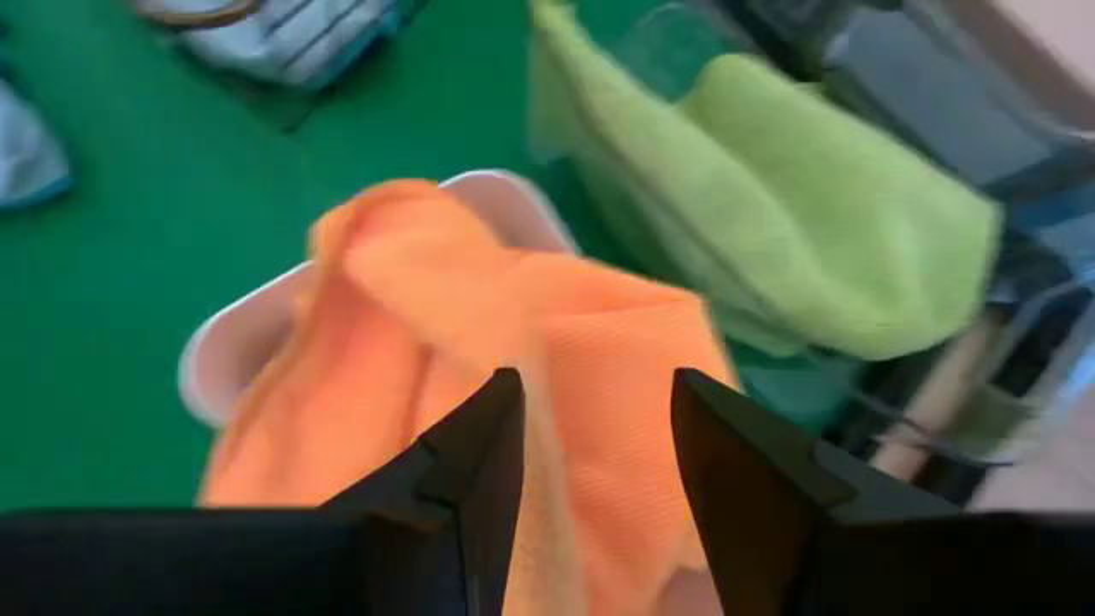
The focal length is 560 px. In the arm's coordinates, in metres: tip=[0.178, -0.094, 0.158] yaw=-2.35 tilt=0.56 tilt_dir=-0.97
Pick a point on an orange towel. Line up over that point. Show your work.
Orange towel: at (397, 291)
Going straight down, the gripper lands at: (554, 408)
Offset right in the image: about -0.048 m
Offset up in the image: about 0.033 m
Image right, in the arm's axes = (cos(yaw), sin(yaw)) = (cos(-2.35), sin(-2.35)) = (-0.703, -0.711)
Image up, in the arm's axes = (-sin(yaw), cos(yaw)) = (0.711, -0.703)
Move = offset right * image right + offset up * image up = -0.048 * (-0.703, -0.711) + 0.033 * (0.711, -0.703) = (0.057, 0.011) m
Goal = tip + move = (0.178, -0.094) + (0.057, 0.011) = (0.235, -0.083) m
Length of the move = sqrt(0.057^2 + 0.011^2) = 0.058 m
Already lined up (within 0.02 m)? 0.058 >= 0.02, so no
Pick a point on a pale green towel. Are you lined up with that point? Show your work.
Pale green towel: at (777, 206)
Going straight down, the gripper lands at: (554, 408)
Offset right in the image: about 0.107 m
Offset up in the image: about 0.090 m
Image right, in the arm's axes = (cos(yaw), sin(yaw)) = (cos(-2.35), sin(-2.35)) = (-0.703, -0.711)
Image up, in the arm's axes = (-sin(yaw), cos(yaw)) = (0.711, -0.703)
Move = offset right * image right + offset up * image up = 0.107 * (-0.703, -0.711) + 0.090 * (0.711, -0.703) = (-0.011, -0.139) m
Goal = tip + move = (0.178, -0.094) + (-0.011, -0.139) = (0.167, -0.233) m
Length of the move = sqrt((-0.011)^2 + (-0.139)^2) = 0.139 m
Lined up (within 0.02 m)? 0.139 >= 0.02, so no
